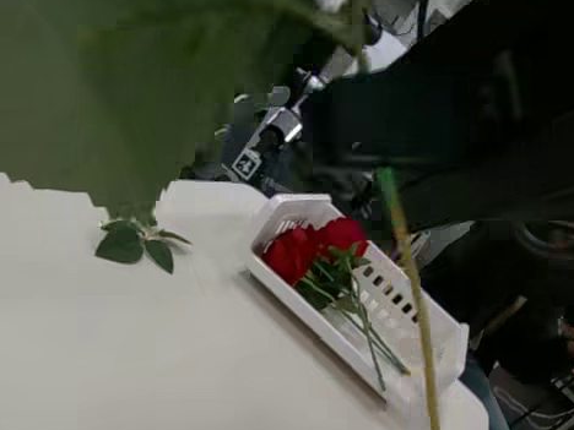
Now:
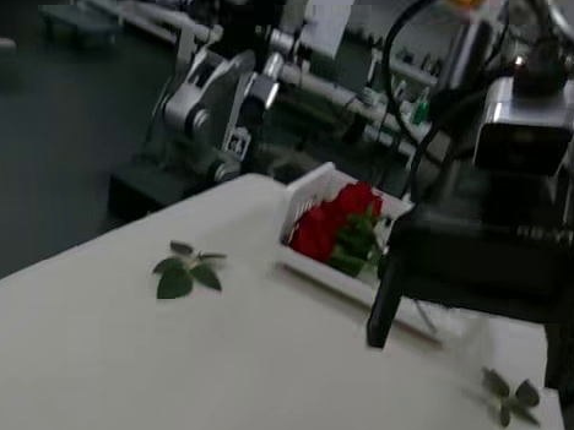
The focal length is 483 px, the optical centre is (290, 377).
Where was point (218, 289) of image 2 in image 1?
[169, 269]
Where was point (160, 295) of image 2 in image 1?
[100, 252]
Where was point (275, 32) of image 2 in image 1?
[313, 78]
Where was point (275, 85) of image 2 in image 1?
[299, 124]
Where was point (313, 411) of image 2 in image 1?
[227, 426]
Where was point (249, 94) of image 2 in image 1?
[272, 123]
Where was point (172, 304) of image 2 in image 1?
[113, 266]
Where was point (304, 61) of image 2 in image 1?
hidden
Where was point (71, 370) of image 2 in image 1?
out of view
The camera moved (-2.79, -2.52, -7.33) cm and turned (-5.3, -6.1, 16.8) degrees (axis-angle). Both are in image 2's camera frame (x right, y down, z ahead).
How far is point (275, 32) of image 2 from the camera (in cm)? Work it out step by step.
In image 1: (313, 78)
Lens distortion: too large to triangulate
Estimated depth ≈ 191.3 cm
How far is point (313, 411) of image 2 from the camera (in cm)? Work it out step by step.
In image 1: (227, 426)
Lens distortion: small
Without the rotation = (227, 426) rotated by (5.3, 6.1, -16.8) degrees = (288, 390)
Disparity in x = 288 - 313 = -25 px
Pixels from centre = 288 - 290 = -2 px
Depth = (focal length · move right - pixels from centre · move ahead) / disparity = (483 · (-2.79) - (-2) · (-7.33)) / (-25) = (-1347.57 - 14.66) / (-25) = -1362.23 / (-25) = 54.5 cm
